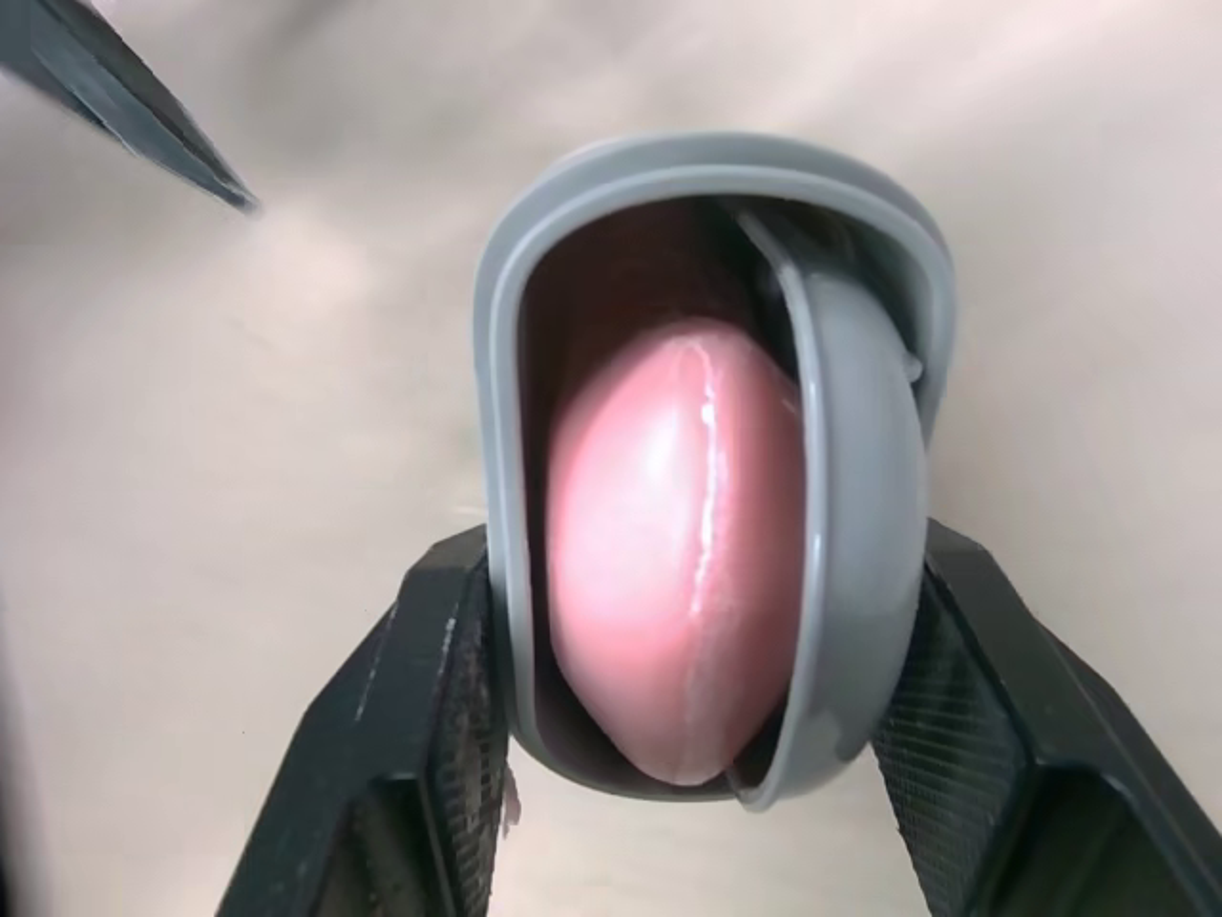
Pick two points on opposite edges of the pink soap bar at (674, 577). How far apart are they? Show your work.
Actual span ≈ 4.2 cm
Edges: (674, 321), (674, 782)
Apparent span = 782 - 321 = 461 px
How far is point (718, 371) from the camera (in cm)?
6.2
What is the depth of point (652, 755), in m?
0.067
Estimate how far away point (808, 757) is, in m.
0.066
